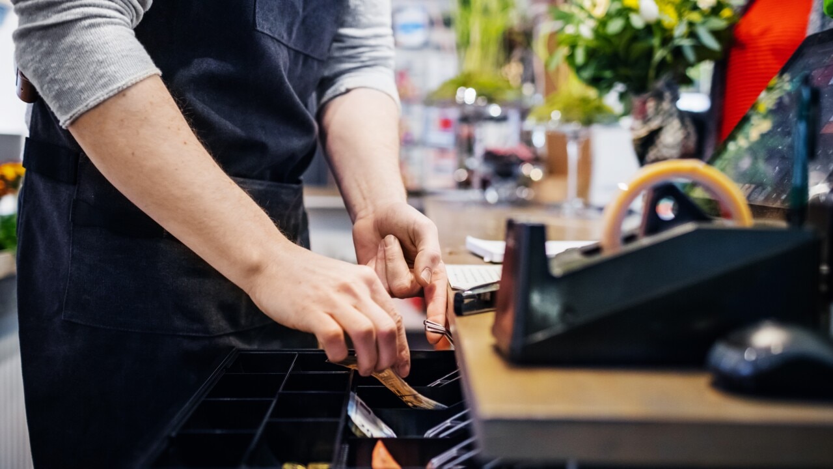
Query: Verify: width of the roll of clear tape > 20 centimeters? Return a boolean.
Result: False
Query: In the real world, how wide is the black tape dispenser base?
Result: Just about 9.5 centimeters.
Query: depth of the cash register drawer
Result: About 77.0 centimeters.
Query: Do you think the apron pocket at (158, 264) or the roll of clear tape is closer to the camera?
Result: That would be the roll of clear tape.
